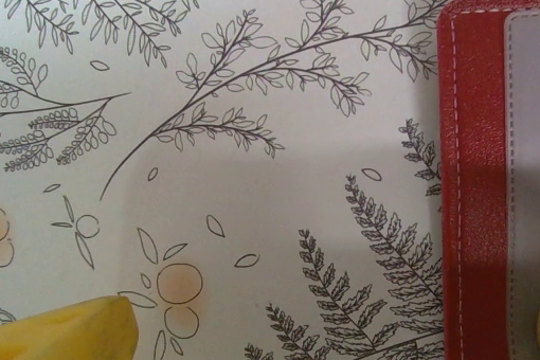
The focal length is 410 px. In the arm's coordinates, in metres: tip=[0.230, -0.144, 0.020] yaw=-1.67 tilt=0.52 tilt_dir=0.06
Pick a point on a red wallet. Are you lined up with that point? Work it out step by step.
Red wallet: at (471, 38)
Going straight down, the gripper lands at: (341, 300)
Gap right in the image ≈ 0.032 m
Gap up in the image ≈ 0.063 m
Image right, in the arm's axes = (cos(yaw), sin(yaw)) = (cos(-1.67), sin(-1.67)) = (-0.099, -0.995)
Image up, in the arm's axes = (-sin(yaw), cos(yaw)) = (0.995, -0.099)
Move = gap right * image right + gap up * image up = 0.032 * (-0.099, -0.995) + 0.063 * (0.995, -0.099) = (0.060, -0.038) m
New position = tip + move = (0.230, -0.144) + (0.060, -0.038) = (0.290, -0.182) m
Distance to move = sqrt(0.060^2 + (-0.038)^2) = 0.071 m
Lined up (within 0.02 m)? 0.071 >= 0.02, so no
